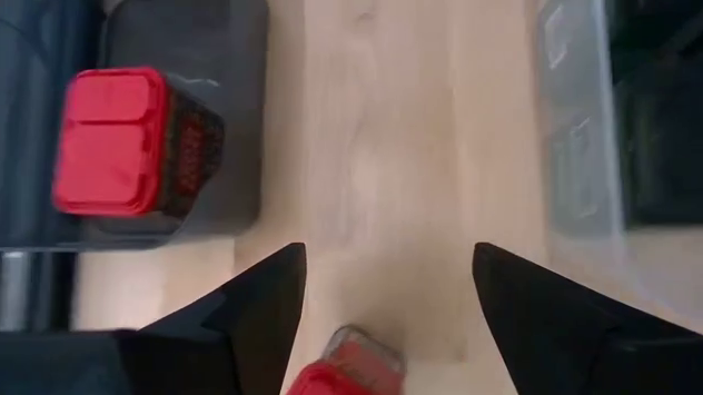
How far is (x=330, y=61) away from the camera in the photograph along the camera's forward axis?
238mm

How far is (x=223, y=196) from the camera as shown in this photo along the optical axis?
185 millimetres

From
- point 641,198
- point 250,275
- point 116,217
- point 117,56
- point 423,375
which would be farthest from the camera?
point 117,56

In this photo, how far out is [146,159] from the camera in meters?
0.153

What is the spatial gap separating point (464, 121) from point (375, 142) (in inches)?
2.19

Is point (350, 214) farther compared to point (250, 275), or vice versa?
point (350, 214)

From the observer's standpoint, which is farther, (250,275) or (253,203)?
(253,203)

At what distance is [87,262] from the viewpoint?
24.3 cm

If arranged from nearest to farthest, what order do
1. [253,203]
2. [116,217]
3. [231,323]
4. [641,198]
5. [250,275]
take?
1. [231,323]
2. [250,275]
3. [641,198]
4. [116,217]
5. [253,203]

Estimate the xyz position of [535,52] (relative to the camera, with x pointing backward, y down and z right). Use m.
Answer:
(-0.219, -0.089, 0.113)

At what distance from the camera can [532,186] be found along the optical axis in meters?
0.207

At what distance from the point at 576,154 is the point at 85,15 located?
0.336 meters

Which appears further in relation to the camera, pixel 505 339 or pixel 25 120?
pixel 25 120

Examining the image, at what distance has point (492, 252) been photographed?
0.096 meters

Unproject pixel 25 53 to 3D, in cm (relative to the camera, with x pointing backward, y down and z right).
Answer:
(-21.1, -8.4, -19.0)

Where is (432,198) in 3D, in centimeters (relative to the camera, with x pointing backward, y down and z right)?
(-21.5, 0.1, 4.8)

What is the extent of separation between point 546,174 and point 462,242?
6.3 centimetres

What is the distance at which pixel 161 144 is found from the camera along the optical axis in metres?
0.158

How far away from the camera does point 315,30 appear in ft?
0.799

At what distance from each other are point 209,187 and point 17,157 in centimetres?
12.2

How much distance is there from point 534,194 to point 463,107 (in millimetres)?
67

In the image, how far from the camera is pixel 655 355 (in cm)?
4.8

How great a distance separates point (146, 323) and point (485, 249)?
0.224m
